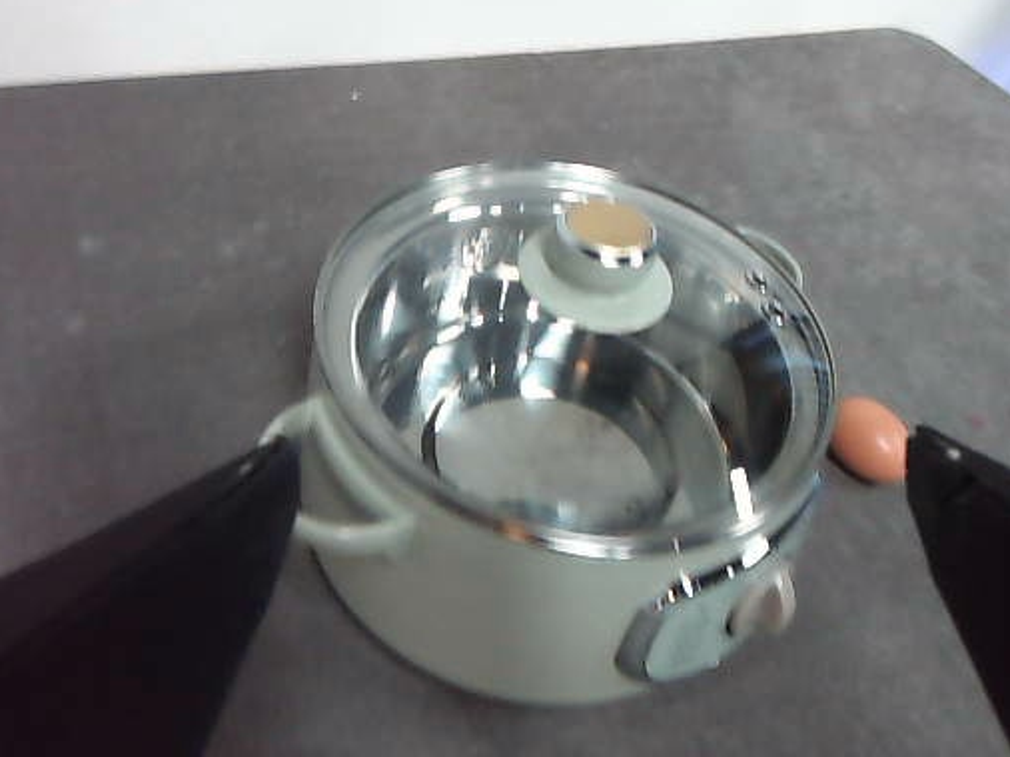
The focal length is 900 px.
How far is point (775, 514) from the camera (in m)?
0.370
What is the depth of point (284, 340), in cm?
55.1
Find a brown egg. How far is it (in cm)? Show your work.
Pixel: (871, 436)
Endpoints: (864, 477), (879, 403)
Apparent span = sqrt((879 - 864)**2 + (477 - 403)**2) = 76 px
Real span ~ 4.7 cm
Depth = focal length * real span / apparent span = 900 * 4.7 / 76 = 55.7 cm
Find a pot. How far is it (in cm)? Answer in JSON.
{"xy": [563, 418], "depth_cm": 51.9}
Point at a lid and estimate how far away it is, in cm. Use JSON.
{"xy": [573, 356], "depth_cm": 50.7}
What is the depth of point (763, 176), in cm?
81.7
